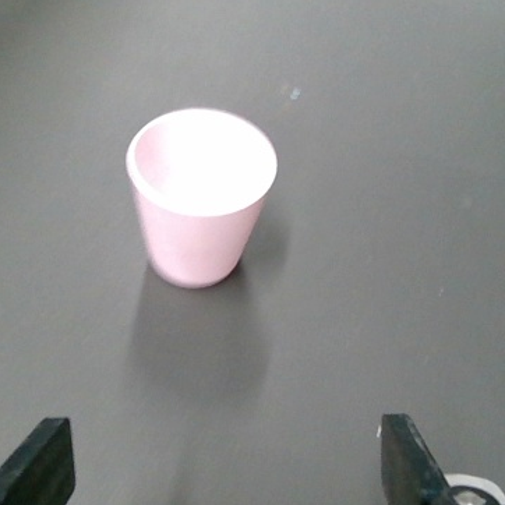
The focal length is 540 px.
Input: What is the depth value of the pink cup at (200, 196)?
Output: It's about 32.5 centimeters away.
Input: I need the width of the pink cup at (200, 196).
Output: I'd estimate 7.1 centimeters.
